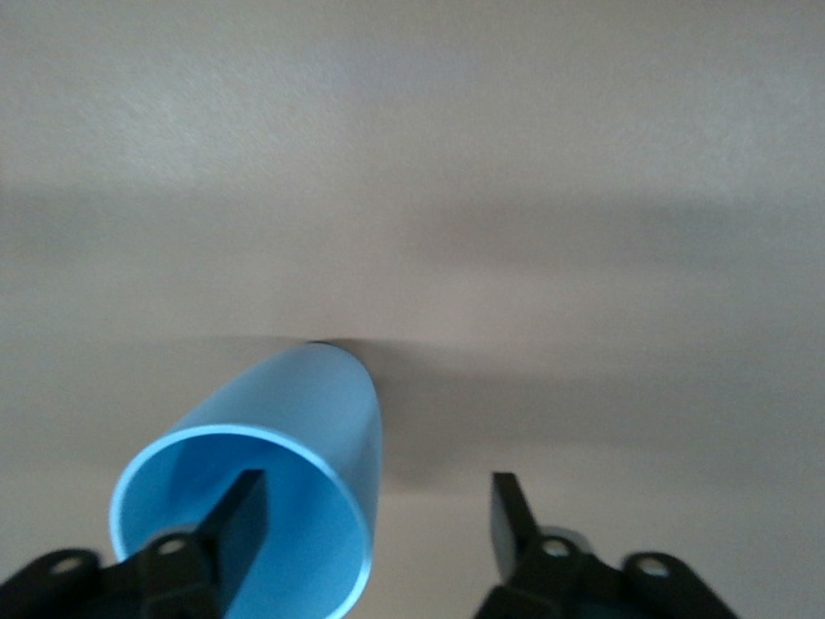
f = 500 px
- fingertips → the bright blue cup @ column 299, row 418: 4 centimetres
